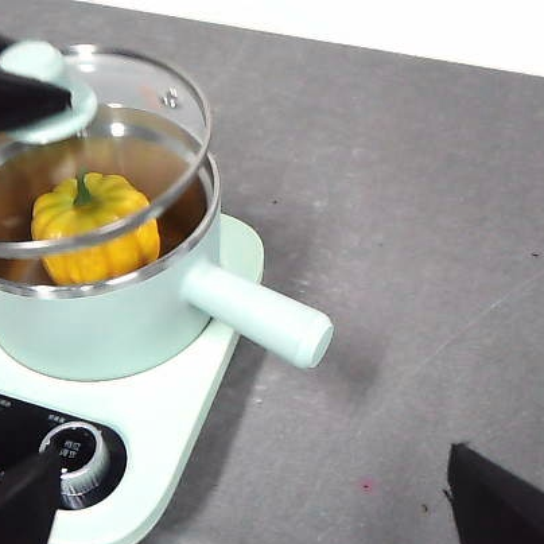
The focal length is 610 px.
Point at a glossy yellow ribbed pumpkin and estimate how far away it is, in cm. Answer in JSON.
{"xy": [88, 201], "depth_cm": 38.3}
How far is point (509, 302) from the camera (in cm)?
48.0
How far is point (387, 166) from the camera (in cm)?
58.5
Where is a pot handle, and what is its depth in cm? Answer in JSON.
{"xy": [294, 330], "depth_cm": 30.8}
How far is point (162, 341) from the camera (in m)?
0.356
